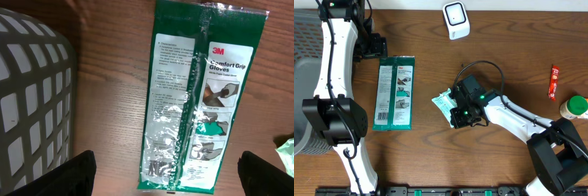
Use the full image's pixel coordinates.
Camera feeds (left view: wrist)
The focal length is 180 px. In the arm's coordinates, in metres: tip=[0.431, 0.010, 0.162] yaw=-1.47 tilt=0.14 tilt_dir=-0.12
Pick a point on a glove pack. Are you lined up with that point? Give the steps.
Glove pack: pixel (202, 98)
Where the gripper would land: (161, 86)
Offset right in the image ≈ 0.058 m
Offset up in the image ≈ -0.016 m
Image right, in the arm's axes = (cos(yaw), sin(yaw)) = (cos(-1.47), sin(-1.47)) = (0.101, -0.995)
Image up, in the arm's axes = (-sin(yaw), cos(yaw)) = (0.995, 0.101)
Move = offset right × image right + offset up × image up = 0.058 × (0.101, -0.995) + (-0.016) × (0.995, 0.101) = (-0.010, -0.059) m
New position = tip + move = (0.431, 0.010) + (-0.010, -0.059) = (0.421, -0.049) m
Distance to move = √((-0.010)² + (-0.059)²) = 0.060 m
Lined up (within 0.02 m)? 0.060 ≥ 0.02, so no
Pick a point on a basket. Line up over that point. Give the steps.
Basket: pixel (28, 98)
Where the gripper would land: (161, 86)
Offset right in the image ≈ -0.098 m
Offset up in the image ≈ 0.020 m, after correcting for the viewing angle (in raw pixels, the point is below the landing spot)
Image right, in the arm's axes = (cos(yaw), sin(yaw)) = (cos(-1.47), sin(-1.47)) = (0.101, -0.995)
Image up, in the arm's axes = (-sin(yaw), cos(yaw)) = (0.995, 0.101)
Move = offset right × image right + offset up × image up = -0.098 × (0.101, -0.995) + 0.020 × (0.995, 0.101) = (0.010, 0.100) m
New position = tip + move = (0.431, 0.010) + (0.010, 0.100) = (0.441, 0.110) m
Distance to move = √(0.010² + 0.100²) = 0.100 m
Lined up before the move (within 0.02 m)? 0.100 ≥ 0.02, so no
